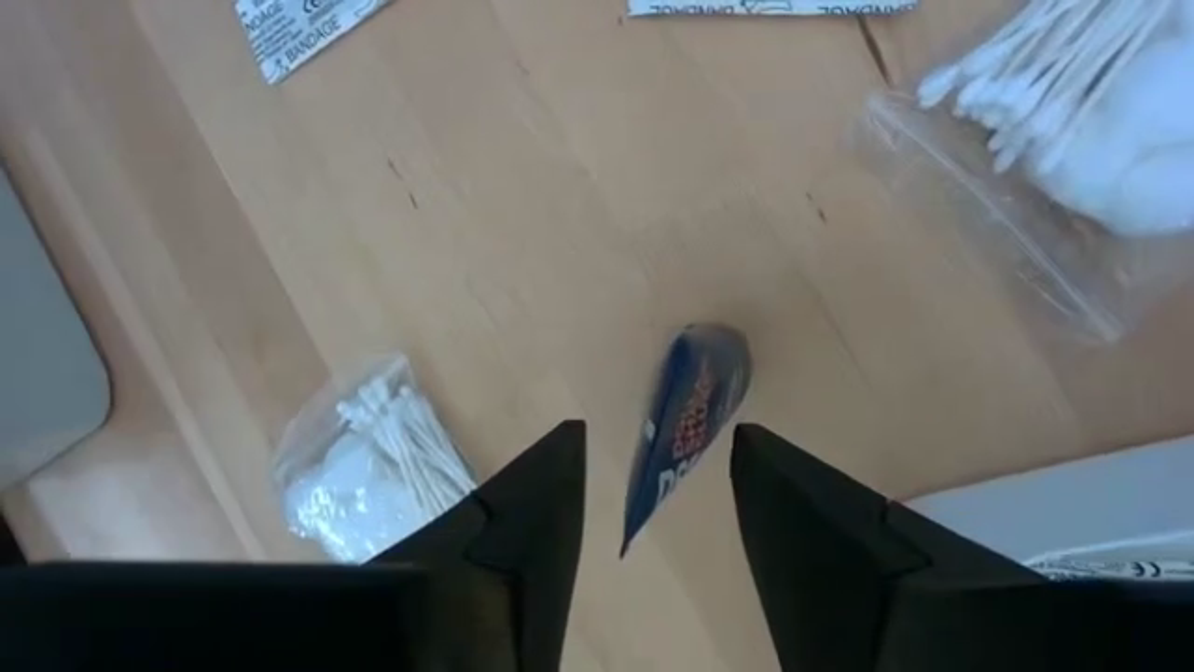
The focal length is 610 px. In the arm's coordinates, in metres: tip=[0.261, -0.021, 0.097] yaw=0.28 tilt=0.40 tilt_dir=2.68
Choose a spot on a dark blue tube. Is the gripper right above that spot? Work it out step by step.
Dark blue tube: at (681, 420)
Where the gripper would land: (672, 431)
Offset right in the picture ≈ 0.001 m
Offset up in the picture ≈ 0.001 m
Picture right, in the arm's axes = (cos(yaw), sin(yaw)) = (cos(0.28), sin(0.28)) = (0.961, 0.276)
Picture up, in the arm's axes = (-sin(yaw), cos(yaw)) = (-0.276, 0.961)
Move = offset right × picture right + offset up × picture up = 0.001 × (0.961, 0.276) + 0.001 × (-0.276, 0.961) = (0.001, 0.001) m
Target = tip + move = (0.261, -0.021) + (0.001, 0.001) = (0.262, -0.020) m
Distance to move = √(0.001² + 0.001²) = 0.001 m
Lined up (within 0.02 m)? 0.001 < 0.02, so yes
